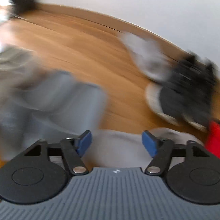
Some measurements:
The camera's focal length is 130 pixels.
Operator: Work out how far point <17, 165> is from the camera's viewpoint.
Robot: About 2.1 inches
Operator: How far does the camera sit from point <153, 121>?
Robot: About 8.3 inches
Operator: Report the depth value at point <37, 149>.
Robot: About 3.1 inches
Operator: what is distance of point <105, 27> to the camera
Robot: About 15.1 inches
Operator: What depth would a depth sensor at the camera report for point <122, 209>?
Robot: About 1.4 inches
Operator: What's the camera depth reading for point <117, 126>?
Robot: About 7.9 inches
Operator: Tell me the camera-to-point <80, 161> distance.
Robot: About 2.7 inches
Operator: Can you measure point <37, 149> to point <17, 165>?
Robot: About 1.1 inches
